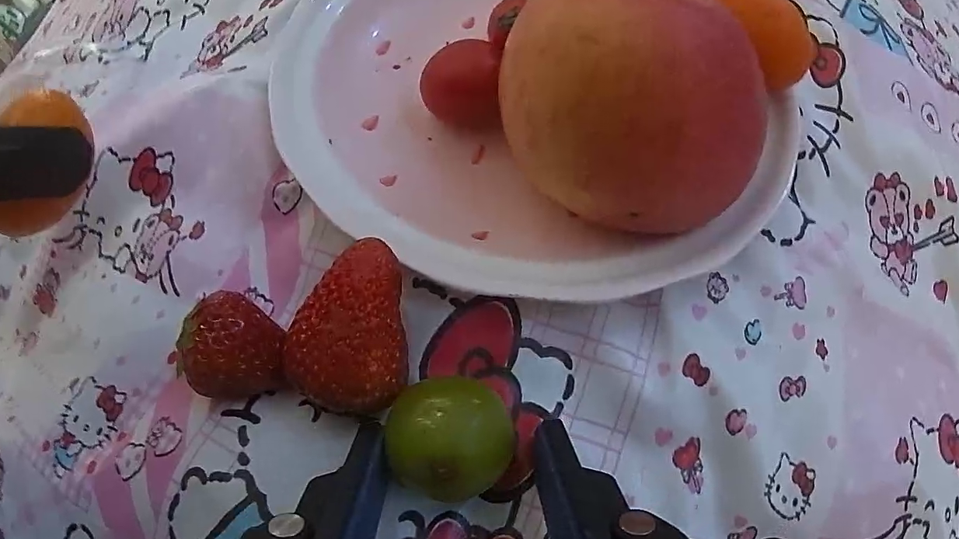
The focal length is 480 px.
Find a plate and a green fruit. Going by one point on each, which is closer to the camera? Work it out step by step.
Plate: pixel (443, 195), depth ≈ 15.8 cm
Green fruit: pixel (448, 429), depth ≈ 10.7 cm
Depths: 10.7 < 15.8
Answer: green fruit
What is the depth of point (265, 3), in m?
0.188
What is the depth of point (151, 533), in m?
0.115
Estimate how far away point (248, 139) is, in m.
0.163
